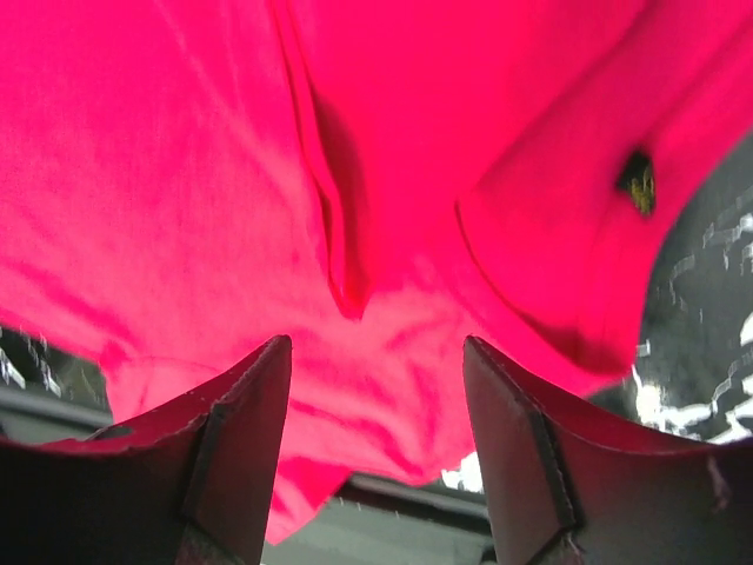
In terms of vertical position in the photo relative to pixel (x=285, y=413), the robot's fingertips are further up.
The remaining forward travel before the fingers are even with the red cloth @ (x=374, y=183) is 0.073 meters.
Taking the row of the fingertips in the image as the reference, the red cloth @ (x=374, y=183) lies above it.
